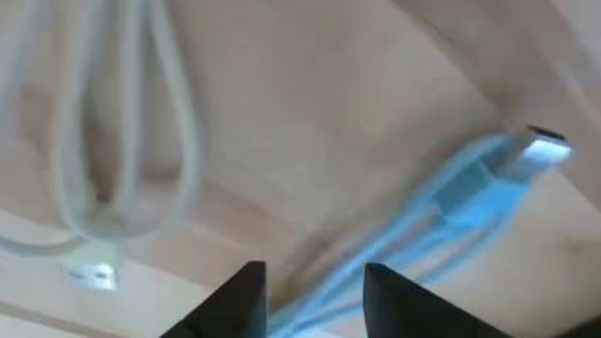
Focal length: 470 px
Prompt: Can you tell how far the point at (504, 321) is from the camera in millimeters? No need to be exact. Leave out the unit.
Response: 166

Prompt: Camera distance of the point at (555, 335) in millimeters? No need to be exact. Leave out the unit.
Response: 179

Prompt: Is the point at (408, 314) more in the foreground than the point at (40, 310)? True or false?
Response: true

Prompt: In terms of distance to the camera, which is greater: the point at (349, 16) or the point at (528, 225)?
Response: point at (528, 225)

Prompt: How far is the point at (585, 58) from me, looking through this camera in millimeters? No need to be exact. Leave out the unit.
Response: 93

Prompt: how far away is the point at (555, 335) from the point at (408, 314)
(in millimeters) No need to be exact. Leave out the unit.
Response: 133

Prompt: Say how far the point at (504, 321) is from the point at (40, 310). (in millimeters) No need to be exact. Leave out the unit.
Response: 156

